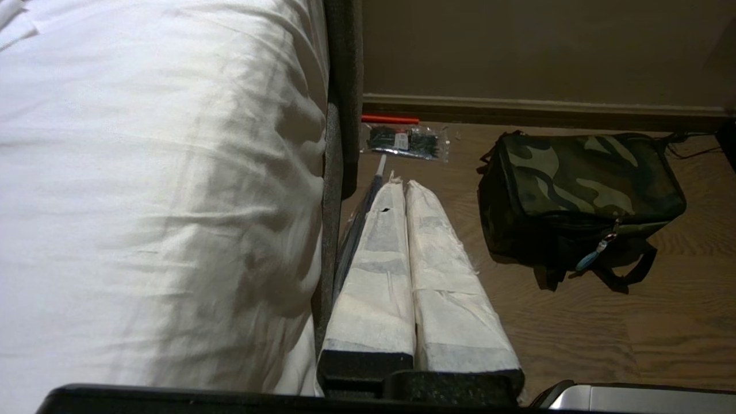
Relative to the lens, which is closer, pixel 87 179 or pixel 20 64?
pixel 87 179

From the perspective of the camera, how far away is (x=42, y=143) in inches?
7.75

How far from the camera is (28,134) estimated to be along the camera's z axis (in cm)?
19.9

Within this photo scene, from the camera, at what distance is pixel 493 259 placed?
0.80 metres

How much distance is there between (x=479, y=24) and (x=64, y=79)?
0.76 meters

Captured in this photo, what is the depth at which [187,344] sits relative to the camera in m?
0.17

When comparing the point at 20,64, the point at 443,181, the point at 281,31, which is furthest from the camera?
the point at 443,181

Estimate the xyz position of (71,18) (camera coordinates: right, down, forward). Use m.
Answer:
(-0.206, -0.135, 0.257)

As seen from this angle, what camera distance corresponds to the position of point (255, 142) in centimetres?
24.9

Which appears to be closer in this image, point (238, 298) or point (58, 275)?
point (58, 275)

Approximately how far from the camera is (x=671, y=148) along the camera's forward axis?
95.3 cm

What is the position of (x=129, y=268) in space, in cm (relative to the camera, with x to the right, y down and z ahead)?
(-11.0, 2.6, 17.1)

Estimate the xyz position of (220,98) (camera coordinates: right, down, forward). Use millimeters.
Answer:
(-94, -73, 238)

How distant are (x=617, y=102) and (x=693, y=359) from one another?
1.976 ft

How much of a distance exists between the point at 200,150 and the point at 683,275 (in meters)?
0.96

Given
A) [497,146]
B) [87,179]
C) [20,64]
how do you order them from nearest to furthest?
1. [87,179]
2. [20,64]
3. [497,146]

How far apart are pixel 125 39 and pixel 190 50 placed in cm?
4.3

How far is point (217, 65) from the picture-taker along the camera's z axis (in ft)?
0.82

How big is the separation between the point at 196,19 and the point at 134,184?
0.15 m

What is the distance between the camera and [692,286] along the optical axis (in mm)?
764

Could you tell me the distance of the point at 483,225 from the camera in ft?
2.74

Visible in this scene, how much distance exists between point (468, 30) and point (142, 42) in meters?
0.71

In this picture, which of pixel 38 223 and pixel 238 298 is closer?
pixel 38 223
